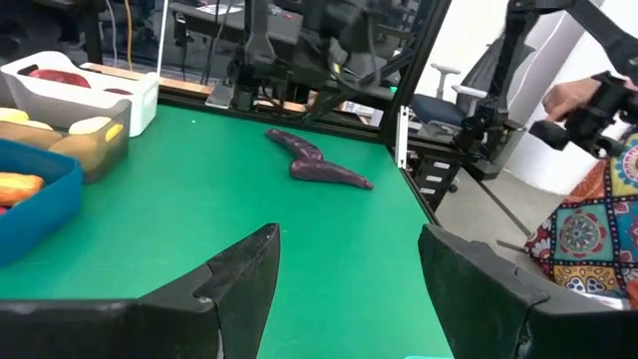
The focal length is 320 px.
Which of these is closer to the viewer: the spot at (91, 209) or the spot at (276, 170)?
the spot at (91, 209)
Q: distance between the spot at (32, 268) and the spot at (467, 54)?
3.532 m
distance from camera to the spot at (32, 268)?
0.328 m
I want to know how far the spot at (437, 329) is from the camera.
0.393 m
